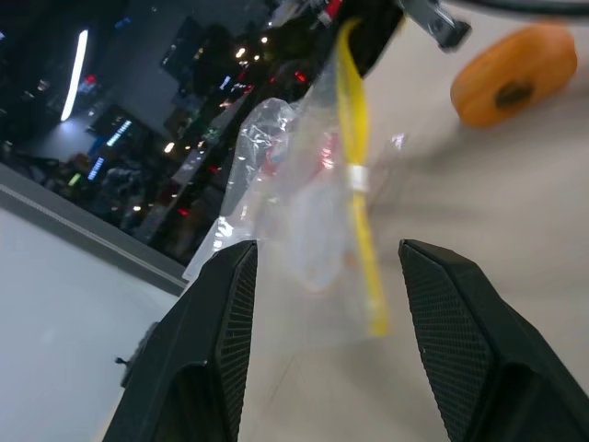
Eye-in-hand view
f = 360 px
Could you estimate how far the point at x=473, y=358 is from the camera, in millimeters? 63 mm
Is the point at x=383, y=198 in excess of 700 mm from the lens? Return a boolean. false
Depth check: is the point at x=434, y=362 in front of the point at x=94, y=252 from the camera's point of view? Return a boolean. true
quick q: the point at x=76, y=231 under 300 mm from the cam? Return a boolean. false
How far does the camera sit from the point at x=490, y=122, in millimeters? 252 mm
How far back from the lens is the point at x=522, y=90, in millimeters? 230 mm
